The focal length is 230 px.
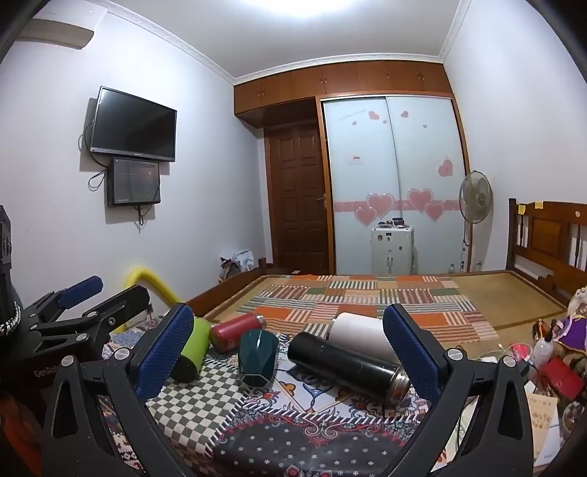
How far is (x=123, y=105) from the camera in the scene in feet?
3.102

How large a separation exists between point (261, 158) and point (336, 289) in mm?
2397

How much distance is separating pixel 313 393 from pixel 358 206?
2093 mm

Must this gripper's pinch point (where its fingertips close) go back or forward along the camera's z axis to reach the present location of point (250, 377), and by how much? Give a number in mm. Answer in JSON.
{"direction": "forward", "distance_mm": 173}

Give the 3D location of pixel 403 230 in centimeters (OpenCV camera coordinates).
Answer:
(95.5, -10.3, 170.1)

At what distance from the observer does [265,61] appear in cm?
194.1

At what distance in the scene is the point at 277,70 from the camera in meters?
2.097

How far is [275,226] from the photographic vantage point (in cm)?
316.6

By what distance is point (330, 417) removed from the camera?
23.9 cm

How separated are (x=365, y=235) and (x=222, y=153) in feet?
5.598

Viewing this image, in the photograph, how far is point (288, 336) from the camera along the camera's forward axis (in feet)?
1.614

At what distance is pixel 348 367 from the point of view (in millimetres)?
281

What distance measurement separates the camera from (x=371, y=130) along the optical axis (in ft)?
6.540

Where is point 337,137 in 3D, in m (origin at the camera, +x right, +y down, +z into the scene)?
(0.518, -1.091, 2.129)

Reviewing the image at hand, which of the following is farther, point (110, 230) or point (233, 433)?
point (110, 230)

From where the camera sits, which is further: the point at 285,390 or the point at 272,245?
the point at 272,245

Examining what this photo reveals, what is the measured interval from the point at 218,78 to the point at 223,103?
0.329 m

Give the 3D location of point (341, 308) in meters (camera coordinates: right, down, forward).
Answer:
(0.255, 0.304, 1.010)

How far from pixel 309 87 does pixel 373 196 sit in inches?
54.50

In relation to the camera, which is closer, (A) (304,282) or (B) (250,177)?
(A) (304,282)

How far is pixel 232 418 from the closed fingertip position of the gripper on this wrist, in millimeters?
251

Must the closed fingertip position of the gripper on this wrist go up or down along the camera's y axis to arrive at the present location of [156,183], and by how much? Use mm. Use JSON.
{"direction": "up", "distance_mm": 442}

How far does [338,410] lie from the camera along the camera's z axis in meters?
0.251

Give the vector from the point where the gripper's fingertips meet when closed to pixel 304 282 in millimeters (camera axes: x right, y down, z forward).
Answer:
(112, 212, 1315)

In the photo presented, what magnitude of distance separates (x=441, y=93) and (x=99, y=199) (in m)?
3.114

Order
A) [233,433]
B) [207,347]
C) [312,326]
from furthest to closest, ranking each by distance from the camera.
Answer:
[312,326]
[207,347]
[233,433]

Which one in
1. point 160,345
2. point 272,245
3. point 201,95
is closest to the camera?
point 160,345
